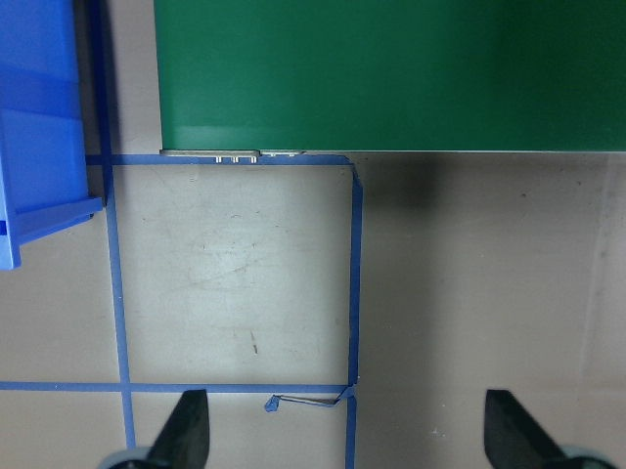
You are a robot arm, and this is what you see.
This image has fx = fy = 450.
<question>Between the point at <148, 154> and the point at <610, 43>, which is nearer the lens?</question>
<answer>The point at <610, 43></answer>
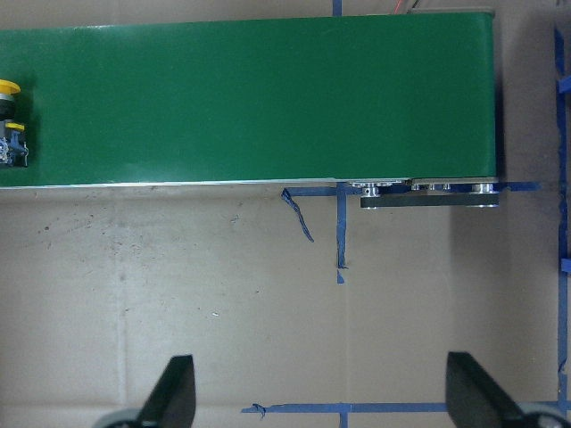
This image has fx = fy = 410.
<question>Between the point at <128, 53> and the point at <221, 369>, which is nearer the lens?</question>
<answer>The point at <128, 53></answer>
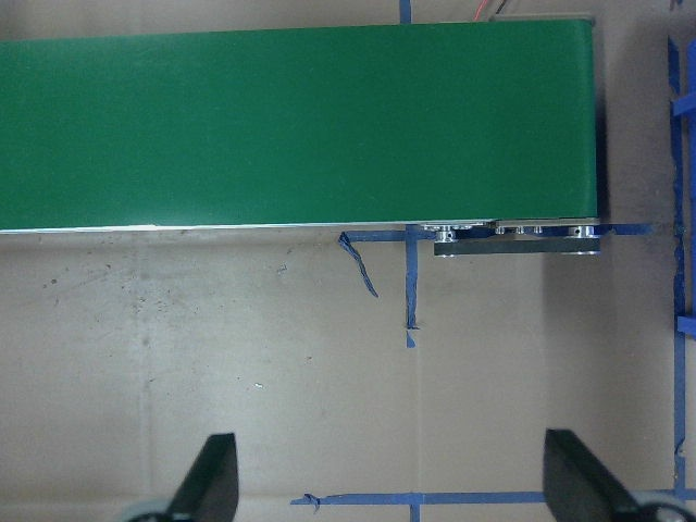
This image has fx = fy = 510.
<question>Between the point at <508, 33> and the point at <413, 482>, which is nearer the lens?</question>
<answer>The point at <508, 33></answer>
